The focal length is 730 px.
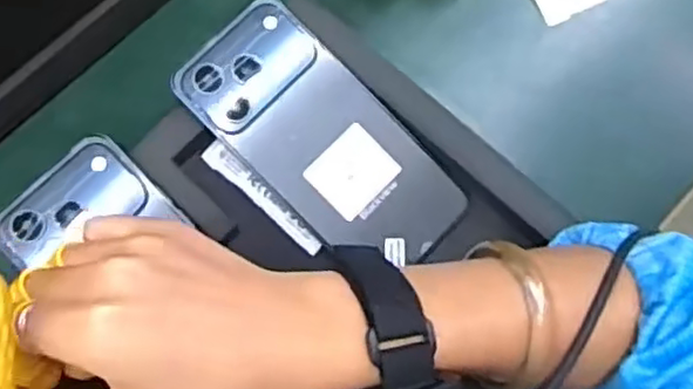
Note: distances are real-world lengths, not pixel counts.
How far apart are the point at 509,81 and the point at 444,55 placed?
0.042 metres

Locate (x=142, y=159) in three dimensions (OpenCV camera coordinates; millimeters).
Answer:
(-108, -18, 381)

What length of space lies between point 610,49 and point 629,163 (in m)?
0.070

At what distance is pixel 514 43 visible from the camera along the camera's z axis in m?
0.438

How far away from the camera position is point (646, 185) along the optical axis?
0.427 meters

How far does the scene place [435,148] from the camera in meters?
0.392

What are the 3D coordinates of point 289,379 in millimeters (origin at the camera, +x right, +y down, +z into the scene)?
(-21, 68, 275)

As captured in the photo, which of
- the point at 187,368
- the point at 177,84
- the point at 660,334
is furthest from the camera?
the point at 177,84

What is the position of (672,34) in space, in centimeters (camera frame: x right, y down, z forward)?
(19.5, -9.6, 43.7)

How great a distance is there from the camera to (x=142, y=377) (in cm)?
26.2

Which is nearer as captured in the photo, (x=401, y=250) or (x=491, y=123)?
(x=401, y=250)

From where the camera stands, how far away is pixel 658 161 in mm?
427

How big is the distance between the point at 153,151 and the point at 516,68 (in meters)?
0.219

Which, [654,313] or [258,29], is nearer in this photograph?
[654,313]

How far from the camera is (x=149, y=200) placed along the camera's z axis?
0.371m

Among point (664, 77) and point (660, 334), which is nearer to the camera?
point (660, 334)

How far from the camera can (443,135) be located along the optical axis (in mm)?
392

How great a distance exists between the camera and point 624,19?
0.439m

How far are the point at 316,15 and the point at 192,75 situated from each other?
0.252 ft

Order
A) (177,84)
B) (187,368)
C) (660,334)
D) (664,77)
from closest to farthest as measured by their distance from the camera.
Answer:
(187,368), (660,334), (177,84), (664,77)

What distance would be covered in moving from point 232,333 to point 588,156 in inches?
10.20

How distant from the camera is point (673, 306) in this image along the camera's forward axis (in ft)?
1.011

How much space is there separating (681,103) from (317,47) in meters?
0.216
